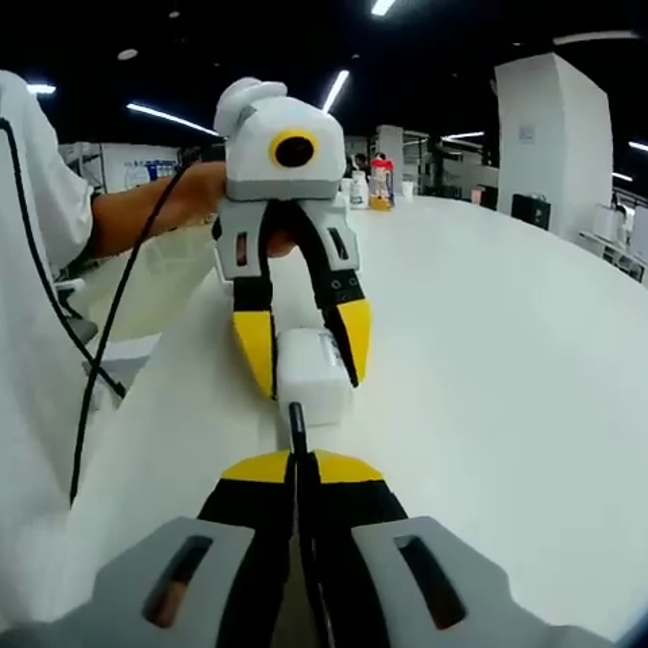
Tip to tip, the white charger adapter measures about 2in.
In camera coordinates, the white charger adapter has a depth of 5in.
